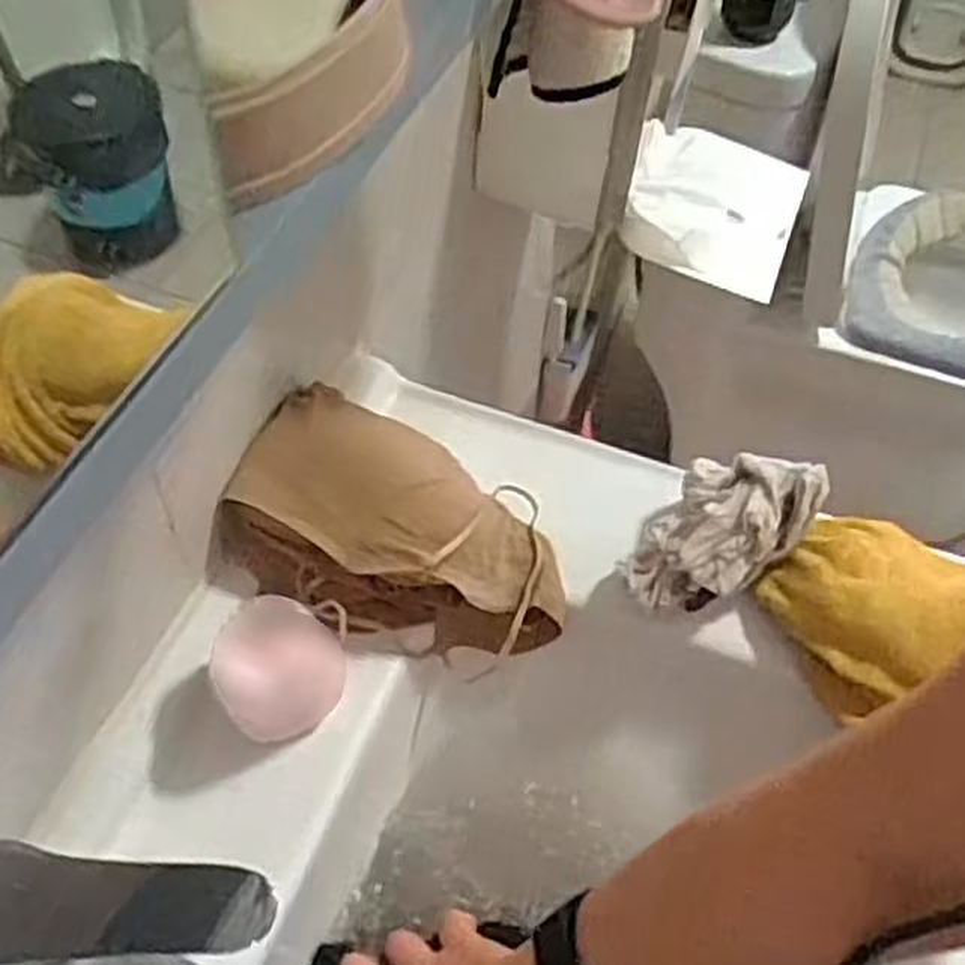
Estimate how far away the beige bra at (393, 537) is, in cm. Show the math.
Edge pixels: (235, 467), (563, 630)
Real span ≈ 21.3 cm
Apparent span = √((563 − 235)² + (630 − 467)²) = 366 px
Focal length ≈ 1010 px
Depth = focal length × real span ÷ apparent span = 1010 × 21.3 ÷ 366 = 58.8 cm
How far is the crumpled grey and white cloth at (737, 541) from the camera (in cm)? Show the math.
Edge pixels: (777, 457), (656, 609)
Real span ≈ 11.4 cm
Apparent span = √((777 − 656)² + (609 − 457)²) = 194 px
Depth = focal length × real span ÷ apparent span = 1010 × 11.4 ÷ 194 = 59.4 cm
